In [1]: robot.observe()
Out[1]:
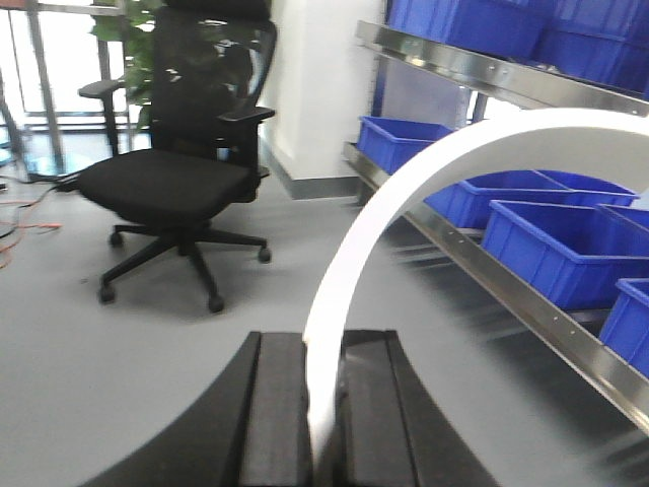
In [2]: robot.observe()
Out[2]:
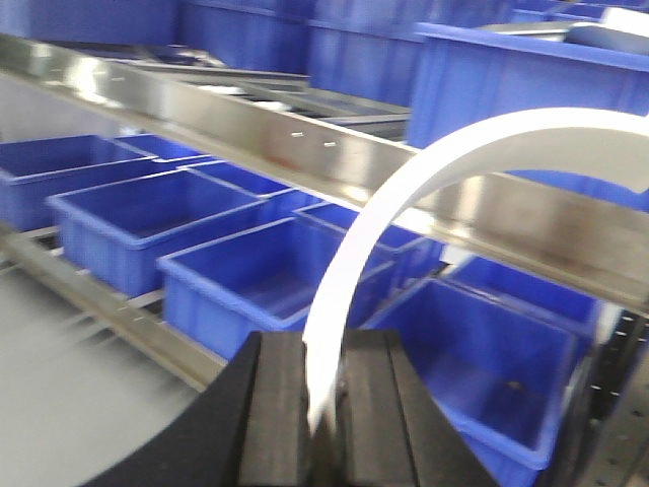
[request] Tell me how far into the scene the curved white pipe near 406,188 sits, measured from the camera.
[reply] About 0.13 metres.
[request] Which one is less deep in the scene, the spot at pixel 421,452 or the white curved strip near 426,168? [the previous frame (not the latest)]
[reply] The spot at pixel 421,452.
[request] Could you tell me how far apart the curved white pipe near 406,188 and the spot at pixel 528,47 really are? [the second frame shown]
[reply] About 0.52 metres.
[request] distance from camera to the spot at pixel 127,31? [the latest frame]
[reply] About 1.36 metres.
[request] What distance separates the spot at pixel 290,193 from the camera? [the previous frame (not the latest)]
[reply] About 2.60 metres.
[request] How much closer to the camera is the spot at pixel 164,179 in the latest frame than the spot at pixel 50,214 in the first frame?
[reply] 0.65 metres.
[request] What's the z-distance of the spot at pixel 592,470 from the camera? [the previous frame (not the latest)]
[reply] About 1.29 metres.
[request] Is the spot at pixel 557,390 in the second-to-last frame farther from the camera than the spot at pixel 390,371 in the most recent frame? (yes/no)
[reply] Yes.
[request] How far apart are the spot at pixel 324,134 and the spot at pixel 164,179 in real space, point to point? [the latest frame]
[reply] About 1.01 metres.
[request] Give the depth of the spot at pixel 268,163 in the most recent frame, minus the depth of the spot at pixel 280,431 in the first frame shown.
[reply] 0.71 metres.
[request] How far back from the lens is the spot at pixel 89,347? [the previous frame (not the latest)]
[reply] About 1.52 metres.
